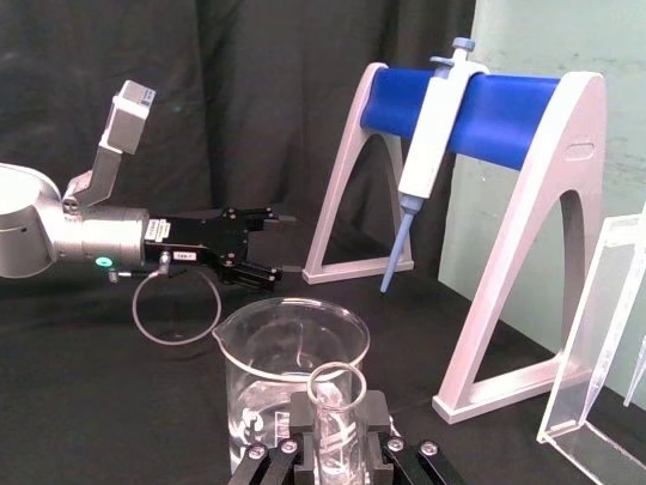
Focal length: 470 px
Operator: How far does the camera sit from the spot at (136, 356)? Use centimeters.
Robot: 45.5 centimetres.
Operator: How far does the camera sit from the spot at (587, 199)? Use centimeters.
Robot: 36.6 centimetres.
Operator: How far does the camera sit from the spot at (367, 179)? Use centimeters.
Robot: 99.0 centimetres.
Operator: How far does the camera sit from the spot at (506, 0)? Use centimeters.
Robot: 83.9 centimetres.
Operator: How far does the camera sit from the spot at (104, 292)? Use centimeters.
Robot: 57.1 centimetres.
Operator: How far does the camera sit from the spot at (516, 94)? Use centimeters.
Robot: 37.7 centimetres.
